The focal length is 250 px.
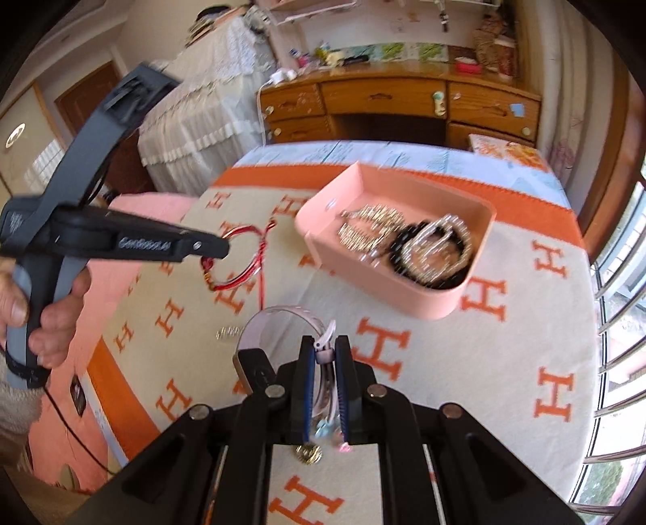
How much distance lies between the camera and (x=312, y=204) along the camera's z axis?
259 millimetres

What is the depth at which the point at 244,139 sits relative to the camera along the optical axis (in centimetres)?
108.4

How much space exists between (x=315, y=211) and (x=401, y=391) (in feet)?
0.659

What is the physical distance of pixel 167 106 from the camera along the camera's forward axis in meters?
1.145

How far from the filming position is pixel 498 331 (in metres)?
0.173

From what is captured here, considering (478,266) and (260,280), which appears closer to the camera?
(478,266)

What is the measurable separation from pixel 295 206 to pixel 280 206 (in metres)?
0.024

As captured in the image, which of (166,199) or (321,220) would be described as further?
(166,199)

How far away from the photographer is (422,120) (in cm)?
78.1

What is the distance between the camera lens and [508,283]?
194 mm

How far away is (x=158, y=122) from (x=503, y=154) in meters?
2.068

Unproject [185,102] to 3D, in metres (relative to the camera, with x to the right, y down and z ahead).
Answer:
(-0.848, -1.079, 1.048)

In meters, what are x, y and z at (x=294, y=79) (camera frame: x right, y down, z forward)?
(-0.131, -0.889, 0.837)

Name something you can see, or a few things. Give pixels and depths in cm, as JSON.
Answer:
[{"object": "tray", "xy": [363, 279], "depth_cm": 21.7}, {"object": "pale pink watch strap", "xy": [283, 319], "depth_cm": 23.8}, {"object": "gold charm", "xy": [309, 452], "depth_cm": 15.8}]

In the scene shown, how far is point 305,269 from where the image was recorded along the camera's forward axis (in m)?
0.268

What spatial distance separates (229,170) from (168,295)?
12.95 inches

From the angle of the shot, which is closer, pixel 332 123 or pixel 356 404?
pixel 356 404

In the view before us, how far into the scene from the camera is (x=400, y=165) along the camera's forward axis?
344 millimetres
